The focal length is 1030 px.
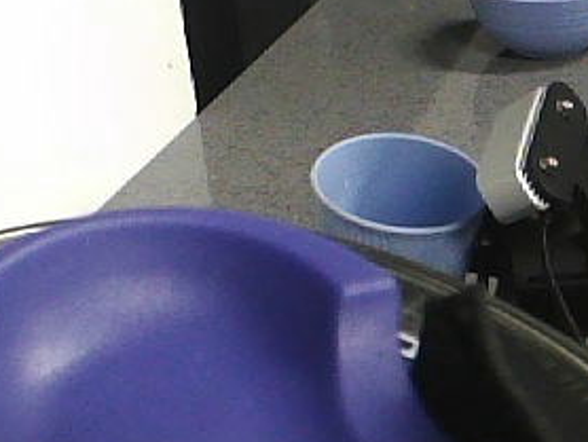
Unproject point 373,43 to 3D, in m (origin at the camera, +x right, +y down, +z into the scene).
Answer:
(0.081, -0.179, 1.054)

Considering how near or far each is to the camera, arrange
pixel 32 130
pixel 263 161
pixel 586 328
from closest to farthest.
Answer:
1. pixel 586 328
2. pixel 32 130
3. pixel 263 161

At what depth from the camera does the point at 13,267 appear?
0.100 meters

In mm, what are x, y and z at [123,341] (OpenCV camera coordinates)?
(-16, 11, 101)

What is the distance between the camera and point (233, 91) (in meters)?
0.981

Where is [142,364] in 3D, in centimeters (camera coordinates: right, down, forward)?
(-1.4, 1.3, 10.0)

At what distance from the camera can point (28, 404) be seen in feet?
0.312

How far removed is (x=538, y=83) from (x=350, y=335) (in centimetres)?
87.0

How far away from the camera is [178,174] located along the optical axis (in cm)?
84.7

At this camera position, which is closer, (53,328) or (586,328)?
(53,328)

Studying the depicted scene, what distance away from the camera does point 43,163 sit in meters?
0.746

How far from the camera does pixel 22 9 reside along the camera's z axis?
69.1 centimetres

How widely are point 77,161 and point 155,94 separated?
12.1 centimetres

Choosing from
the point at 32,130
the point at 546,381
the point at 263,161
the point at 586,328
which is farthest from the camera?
the point at 263,161

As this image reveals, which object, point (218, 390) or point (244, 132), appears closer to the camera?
point (218, 390)

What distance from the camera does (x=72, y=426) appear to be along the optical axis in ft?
0.313

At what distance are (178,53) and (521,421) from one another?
0.845 m

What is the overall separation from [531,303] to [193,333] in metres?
0.388

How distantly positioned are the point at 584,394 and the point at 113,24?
2.447ft

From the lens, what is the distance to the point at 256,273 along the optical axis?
10.3 centimetres

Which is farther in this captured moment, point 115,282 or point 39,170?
point 39,170

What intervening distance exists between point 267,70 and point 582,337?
57.9 cm

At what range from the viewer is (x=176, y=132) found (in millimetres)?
922
